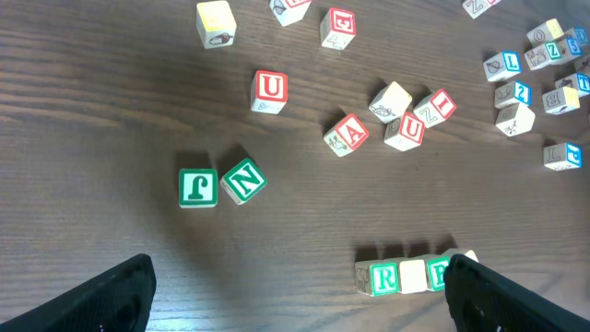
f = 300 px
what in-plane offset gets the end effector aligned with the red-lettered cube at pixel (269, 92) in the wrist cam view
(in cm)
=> 2.6 cm to the left, then 1.0 cm up
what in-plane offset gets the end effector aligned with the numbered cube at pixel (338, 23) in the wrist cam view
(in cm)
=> 4.5 cm to the right, then 6.9 cm up
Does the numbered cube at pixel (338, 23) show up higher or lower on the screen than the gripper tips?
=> higher
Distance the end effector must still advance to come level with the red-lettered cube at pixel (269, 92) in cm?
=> around 21.4 cm
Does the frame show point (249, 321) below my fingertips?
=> yes
